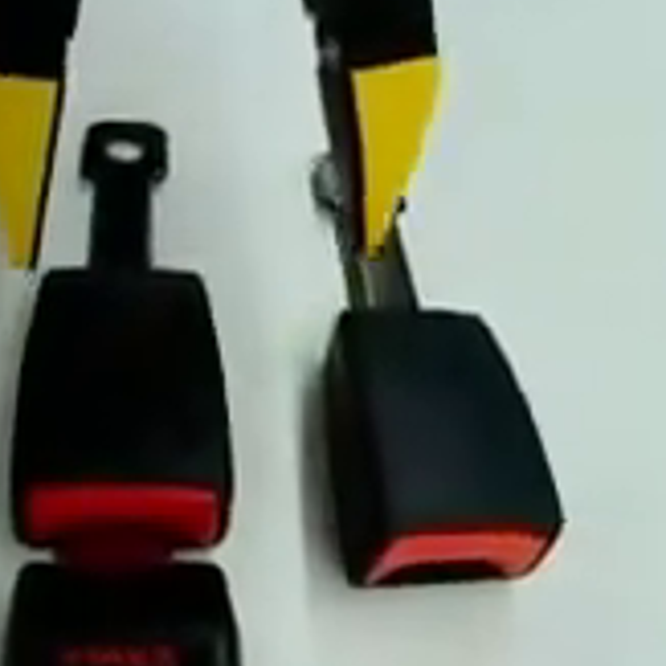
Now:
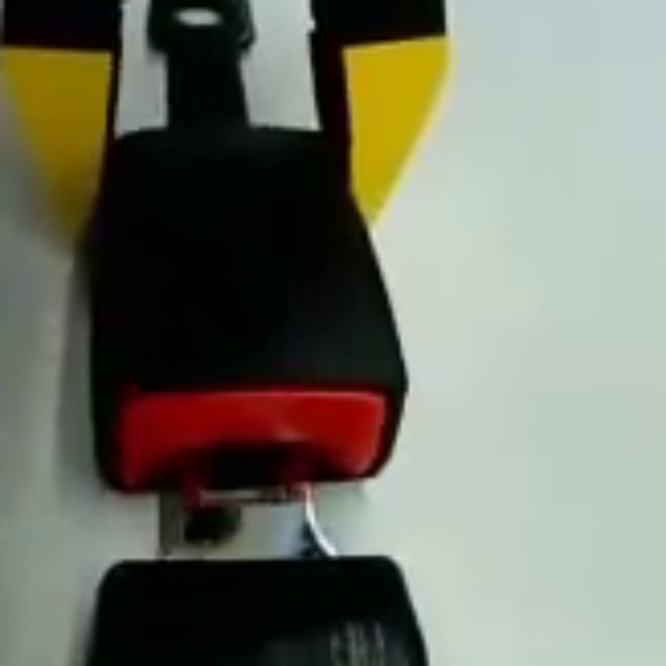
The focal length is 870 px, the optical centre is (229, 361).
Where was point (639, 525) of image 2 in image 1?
out of view
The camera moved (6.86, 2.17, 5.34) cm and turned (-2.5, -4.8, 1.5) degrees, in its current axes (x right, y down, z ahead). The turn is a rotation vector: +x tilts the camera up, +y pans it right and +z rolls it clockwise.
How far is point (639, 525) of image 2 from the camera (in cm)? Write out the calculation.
Same point in image 1: out of view, so can't triangulate
Depth: about 16.1 cm
